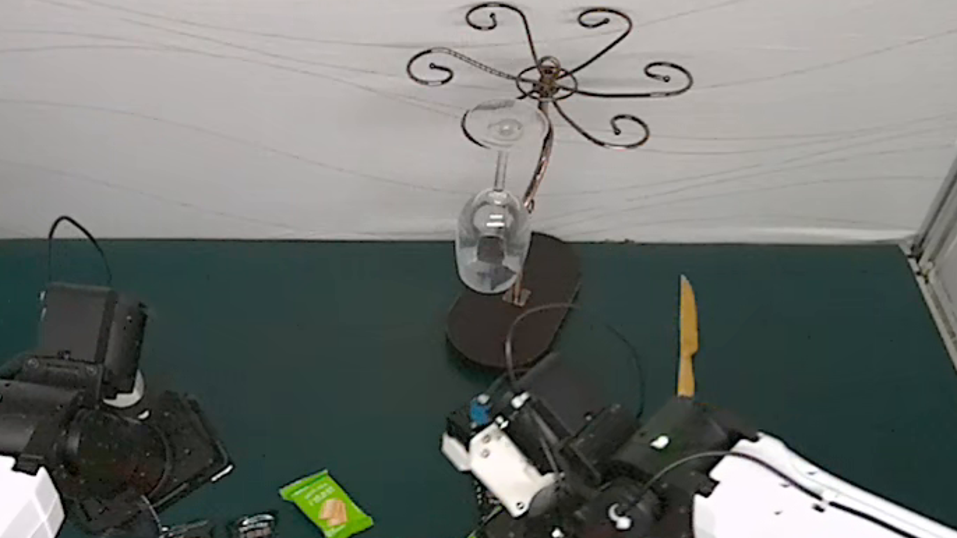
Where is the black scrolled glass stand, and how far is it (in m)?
(512, 331), 1.162 m
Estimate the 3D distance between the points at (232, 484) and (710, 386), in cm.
59.0
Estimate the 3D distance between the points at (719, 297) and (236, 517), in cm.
61.2
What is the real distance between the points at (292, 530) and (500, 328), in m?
0.329
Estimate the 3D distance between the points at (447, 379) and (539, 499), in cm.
43.6
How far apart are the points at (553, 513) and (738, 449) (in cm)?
16.0
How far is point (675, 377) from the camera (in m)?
1.110
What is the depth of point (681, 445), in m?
0.590
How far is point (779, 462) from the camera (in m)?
0.557
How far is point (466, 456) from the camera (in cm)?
76.3
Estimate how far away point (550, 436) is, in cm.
65.2
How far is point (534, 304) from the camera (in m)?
1.165
